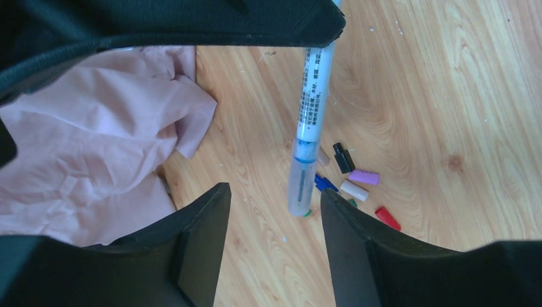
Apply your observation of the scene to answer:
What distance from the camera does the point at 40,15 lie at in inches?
2.87

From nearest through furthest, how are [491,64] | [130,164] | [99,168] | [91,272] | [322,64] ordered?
[91,272], [322,64], [491,64], [99,168], [130,164]

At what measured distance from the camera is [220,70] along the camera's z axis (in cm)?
36.0

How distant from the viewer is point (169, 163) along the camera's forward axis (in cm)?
50.2

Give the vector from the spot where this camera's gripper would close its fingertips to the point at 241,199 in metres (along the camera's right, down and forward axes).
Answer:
(-0.053, 0.049, 0.278)

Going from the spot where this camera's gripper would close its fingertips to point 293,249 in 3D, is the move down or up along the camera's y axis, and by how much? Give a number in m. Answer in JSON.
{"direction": "down", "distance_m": 0.117}

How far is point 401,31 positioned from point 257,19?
0.631 ft

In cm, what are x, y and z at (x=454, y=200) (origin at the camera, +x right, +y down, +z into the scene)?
(17.0, 4.2, 26.0)

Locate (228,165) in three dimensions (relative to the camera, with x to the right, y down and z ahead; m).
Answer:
(-0.071, 0.014, 0.416)

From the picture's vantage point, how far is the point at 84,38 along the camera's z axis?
0.076m

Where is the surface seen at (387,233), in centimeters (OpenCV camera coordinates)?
(3.4, 2.4, 8.4)

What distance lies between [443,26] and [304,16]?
0.182m

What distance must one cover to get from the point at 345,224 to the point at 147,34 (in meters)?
0.087

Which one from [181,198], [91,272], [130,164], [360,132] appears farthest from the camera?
[181,198]

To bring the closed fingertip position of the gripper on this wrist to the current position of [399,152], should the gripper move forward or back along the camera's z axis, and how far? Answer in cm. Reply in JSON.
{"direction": "forward", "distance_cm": 12.4}

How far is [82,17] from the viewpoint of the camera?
2.97 inches

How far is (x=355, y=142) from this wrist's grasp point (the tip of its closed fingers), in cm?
17.1

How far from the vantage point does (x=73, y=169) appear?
1.080 ft

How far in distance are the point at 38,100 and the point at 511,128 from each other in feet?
1.298

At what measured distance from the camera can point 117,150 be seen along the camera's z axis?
36.8cm

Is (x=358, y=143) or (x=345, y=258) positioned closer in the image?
(x=345, y=258)

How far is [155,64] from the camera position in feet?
1.200

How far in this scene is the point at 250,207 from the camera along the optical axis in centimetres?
42.2

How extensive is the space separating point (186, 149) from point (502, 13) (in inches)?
15.52

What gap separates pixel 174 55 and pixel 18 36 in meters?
0.320

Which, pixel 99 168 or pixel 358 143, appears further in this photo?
pixel 99 168

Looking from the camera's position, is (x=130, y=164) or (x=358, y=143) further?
(x=130, y=164)
